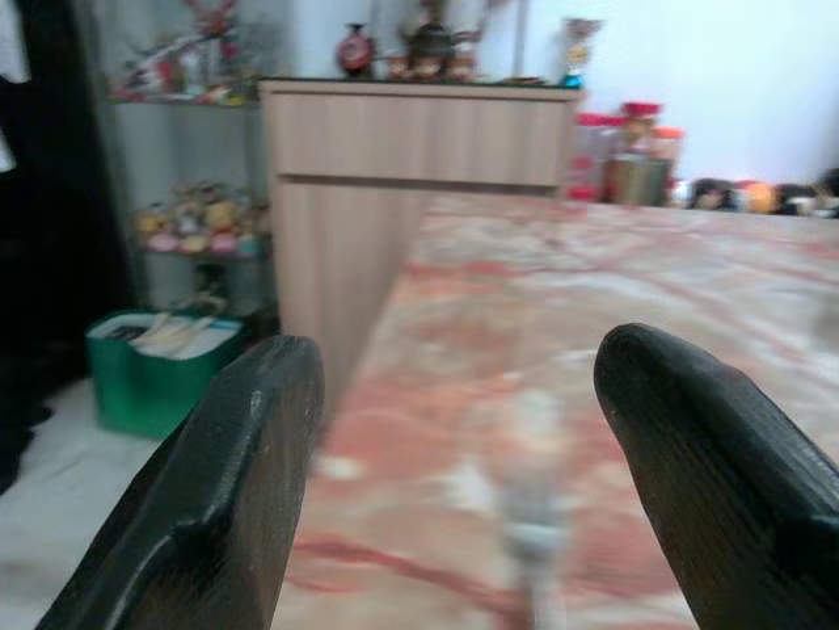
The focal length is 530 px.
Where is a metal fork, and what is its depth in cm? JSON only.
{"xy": [534, 538], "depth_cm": 23.7}
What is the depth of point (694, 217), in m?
0.871
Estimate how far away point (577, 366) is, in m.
0.382
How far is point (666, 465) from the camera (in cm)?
7.8
